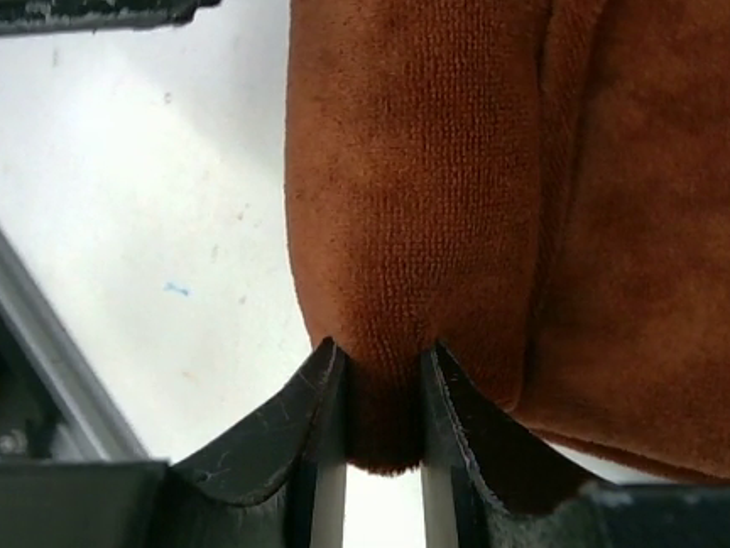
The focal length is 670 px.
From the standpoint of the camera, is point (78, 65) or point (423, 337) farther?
point (78, 65)

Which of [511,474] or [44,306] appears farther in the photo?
[44,306]

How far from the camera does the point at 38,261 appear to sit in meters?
0.369

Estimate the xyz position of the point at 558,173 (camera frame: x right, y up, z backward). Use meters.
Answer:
(0.042, 0.022, -0.142)

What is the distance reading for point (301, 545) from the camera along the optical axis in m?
0.084

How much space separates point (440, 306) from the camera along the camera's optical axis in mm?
130

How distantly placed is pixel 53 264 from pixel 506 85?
301mm

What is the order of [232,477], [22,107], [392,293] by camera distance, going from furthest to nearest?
[22,107]
[392,293]
[232,477]

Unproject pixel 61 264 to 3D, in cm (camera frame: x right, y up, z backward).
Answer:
(-15.8, 0.5, -35.2)

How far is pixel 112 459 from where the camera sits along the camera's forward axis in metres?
0.329

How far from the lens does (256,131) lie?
246mm

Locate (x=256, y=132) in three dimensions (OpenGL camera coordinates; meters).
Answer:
(-0.040, 0.052, -0.246)

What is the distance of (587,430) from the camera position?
0.483 feet

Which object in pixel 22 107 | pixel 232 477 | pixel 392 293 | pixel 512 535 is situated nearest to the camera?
pixel 512 535

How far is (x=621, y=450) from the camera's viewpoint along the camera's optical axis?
15.3cm

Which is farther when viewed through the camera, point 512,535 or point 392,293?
point 392,293

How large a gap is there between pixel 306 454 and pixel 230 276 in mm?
180

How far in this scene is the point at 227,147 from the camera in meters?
0.257

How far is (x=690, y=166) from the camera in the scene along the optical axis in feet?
0.455

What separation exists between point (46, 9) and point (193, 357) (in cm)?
20.8

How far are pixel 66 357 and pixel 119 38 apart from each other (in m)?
0.168
